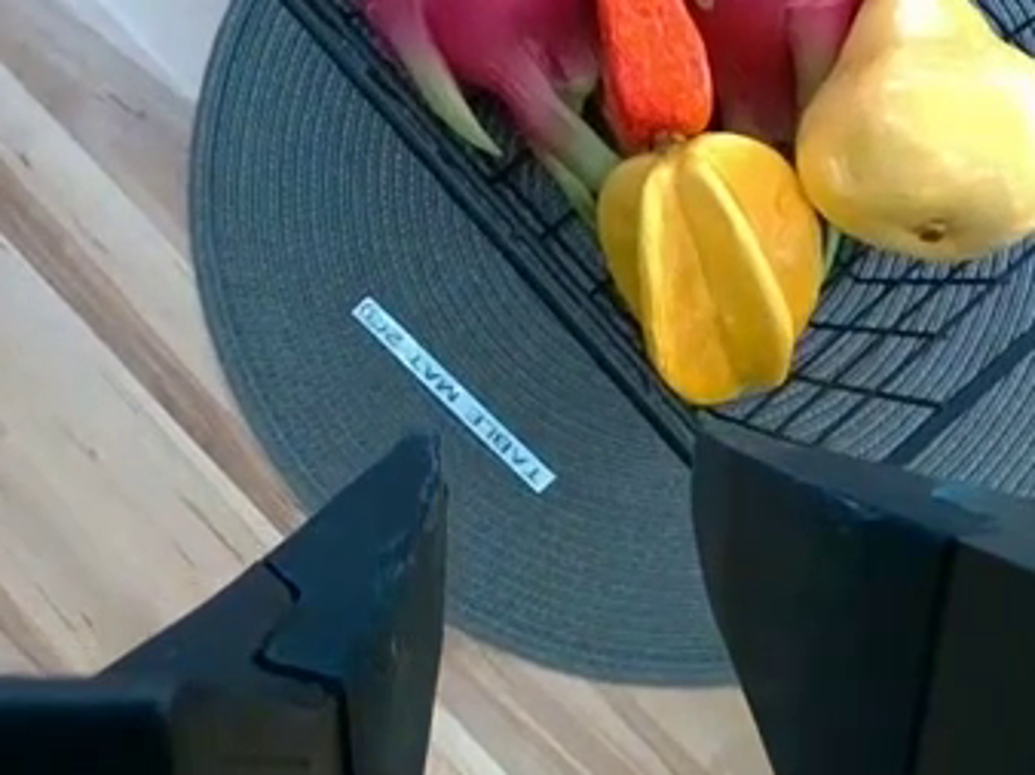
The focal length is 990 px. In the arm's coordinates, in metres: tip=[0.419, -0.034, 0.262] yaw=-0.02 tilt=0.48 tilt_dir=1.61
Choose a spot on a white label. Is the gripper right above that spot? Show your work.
White label: at (375, 317)
Where the gripper would land: (535, 431)
Offset right in the image ≈ -0.061 m
Offset up in the image ≈ 0.043 m
Image right, in the arm's axes = (cos(yaw), sin(yaw)) = (cos(-0.02), sin(-0.02)) = (1.000, -0.020)
Image up, in the arm's axes = (-sin(yaw), cos(yaw)) = (0.020, 1.000)
Move = offset right × image right + offset up × image up = -0.061 × (1.000, -0.020) + 0.043 × (0.020, 1.000) = (-0.060, 0.044) m
Target = tip + move = (0.419, -0.034) + (-0.060, 0.044) = (0.359, 0.010) m
Length of the move = √((-0.060)² + 0.044²) = 0.074 m
Lined up (within 0.02 m)? 0.074 ≥ 0.02, so no
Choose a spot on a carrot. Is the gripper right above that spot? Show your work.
Carrot: at (653, 44)
Where the gripper would land: (535, 431)
Offset right in the image ≈ 0.036 m
Offset up in the image ≈ 0.118 m
Image right, in the arm's axes = (cos(yaw), sin(yaw)) = (cos(-0.02), sin(-0.02)) = (1.000, -0.020)
Image up, in the arm's axes = (-sin(yaw), cos(yaw)) = (0.020, 1.000)
Move = offset right × image right + offset up × image up = 0.036 × (1.000, -0.020) + 0.118 × (0.020, 1.000) = (0.038, 0.117) m
Target = tip + move = (0.419, -0.034) + (0.038, 0.117) = (0.457, 0.083) m
Length of the move = √(0.038² + 0.117²) = 0.123 m
Lined up (within 0.02 m)? 0.123 ≥ 0.02, so no
